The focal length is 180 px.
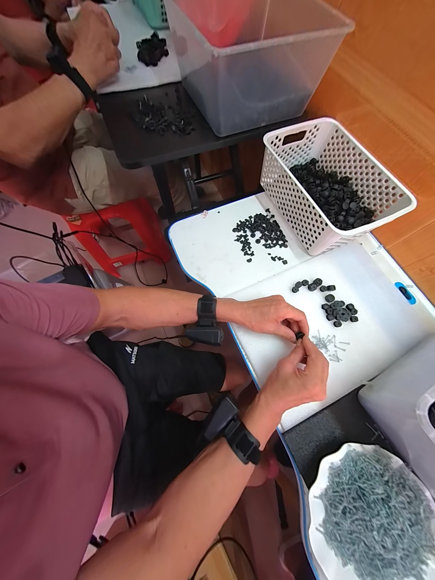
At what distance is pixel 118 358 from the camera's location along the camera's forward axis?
0.438 m

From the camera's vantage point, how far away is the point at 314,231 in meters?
0.399

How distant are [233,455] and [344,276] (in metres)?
0.410

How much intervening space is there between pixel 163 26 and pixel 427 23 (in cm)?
72.9

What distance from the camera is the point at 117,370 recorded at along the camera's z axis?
1.418 feet

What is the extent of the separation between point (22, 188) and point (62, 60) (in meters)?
0.388

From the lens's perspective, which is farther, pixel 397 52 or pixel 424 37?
pixel 397 52

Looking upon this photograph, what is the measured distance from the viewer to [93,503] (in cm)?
24.8

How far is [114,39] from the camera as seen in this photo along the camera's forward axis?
1.422ft

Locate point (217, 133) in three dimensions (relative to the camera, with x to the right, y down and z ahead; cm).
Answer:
(0.0, -38.0, 44.8)

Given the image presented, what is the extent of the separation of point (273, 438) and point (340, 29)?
129.8 centimetres

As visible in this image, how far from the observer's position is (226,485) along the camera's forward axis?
25.7cm

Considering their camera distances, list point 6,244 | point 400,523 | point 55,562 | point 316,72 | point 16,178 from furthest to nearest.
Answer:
point 6,244 → point 16,178 → point 316,72 → point 400,523 → point 55,562

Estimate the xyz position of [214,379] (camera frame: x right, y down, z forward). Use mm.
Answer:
(-10, 246, 510)

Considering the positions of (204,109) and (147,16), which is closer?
(204,109)

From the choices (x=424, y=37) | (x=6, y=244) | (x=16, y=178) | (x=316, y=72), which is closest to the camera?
(x=424, y=37)

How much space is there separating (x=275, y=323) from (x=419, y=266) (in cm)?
37.6

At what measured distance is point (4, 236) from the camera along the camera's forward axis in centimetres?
126.0

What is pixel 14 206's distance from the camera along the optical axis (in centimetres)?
132.9

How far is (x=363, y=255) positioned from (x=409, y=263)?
0.323ft

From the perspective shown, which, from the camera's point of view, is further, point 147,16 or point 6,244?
point 6,244

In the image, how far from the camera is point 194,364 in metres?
0.510

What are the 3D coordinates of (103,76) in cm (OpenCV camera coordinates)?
(-28.9, -54.0, 46.8)
